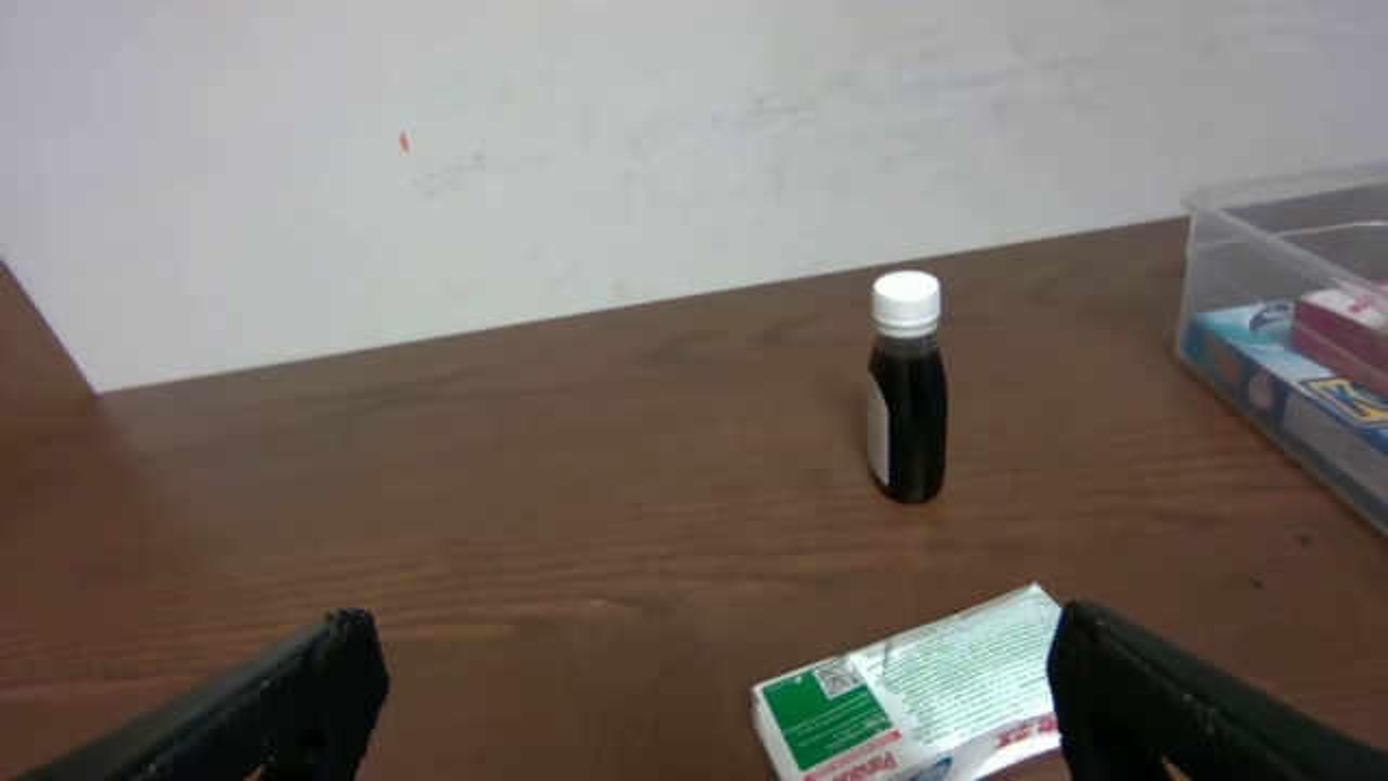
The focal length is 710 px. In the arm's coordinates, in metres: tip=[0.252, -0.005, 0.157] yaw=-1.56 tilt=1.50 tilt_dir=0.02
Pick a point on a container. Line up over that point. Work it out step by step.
Container: at (1284, 300)
Going straight down, the gripper lands: below the picture
Error right in the picture ≈ 0.269 m
Error up in the picture ≈ 0.243 m
Picture right, in the arm's axes = (cos(yaw), sin(yaw)) = (cos(-1.56), sin(-1.56)) = (0.011, -1.000)
Picture up, in the arm's axes = (-sin(yaw), cos(yaw)) = (1.000, 0.011)
Move = error right × picture right + error up × picture up = 0.269 × (0.011, -1.000) + 0.243 × (1.000, 0.011) = (0.246, -0.266) m
New position = tip + move = (0.252, -0.005) + (0.246, -0.266) = (0.498, -0.271) m
Distance to move = √(0.246² + (-0.266)²) = 0.362 m
Lined up to begin with (within 0.02 m)? 0.362 ≥ 0.02, so no
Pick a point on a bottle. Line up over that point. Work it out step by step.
Bottle: at (907, 400)
Going straight down, the gripper lands: below the picture
Error right in the picture ≈ 0.084 m
Error up in the picture ≈ 0.217 m
Picture right, in the arm's axes = (cos(yaw), sin(yaw)) = (cos(-1.56), sin(-1.56)) = (0.011, -1.000)
Picture up, in the arm's axes = (-sin(yaw), cos(yaw)) = (1.000, 0.011)
Move = error right × picture right + error up × picture up = 0.084 × (0.011, -1.000) + 0.217 × (1.000, 0.011) = (0.218, -0.082) m
New position = tip + move = (0.252, -0.005) + (0.218, -0.082) = (0.470, -0.087) m
Distance to move = √(0.218² + (-0.082)²) = 0.233 m
Lined up to begin with (within 0.02 m)? 0.233 ≥ 0.02, so no
